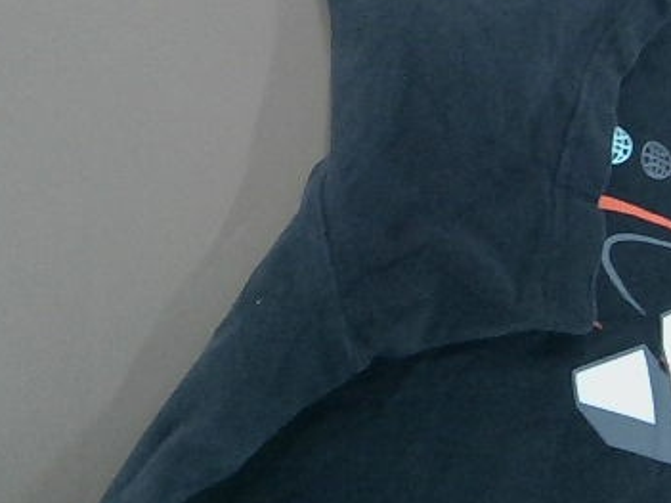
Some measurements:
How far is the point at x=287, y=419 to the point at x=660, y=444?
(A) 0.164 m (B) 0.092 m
A
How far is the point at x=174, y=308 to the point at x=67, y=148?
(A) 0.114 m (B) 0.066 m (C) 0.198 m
B
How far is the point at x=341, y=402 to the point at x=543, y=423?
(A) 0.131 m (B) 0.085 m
B
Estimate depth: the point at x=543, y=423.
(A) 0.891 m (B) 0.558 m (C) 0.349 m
C
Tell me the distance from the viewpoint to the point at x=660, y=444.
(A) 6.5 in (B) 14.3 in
B
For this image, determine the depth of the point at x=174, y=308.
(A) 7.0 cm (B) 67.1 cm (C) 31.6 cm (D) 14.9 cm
C
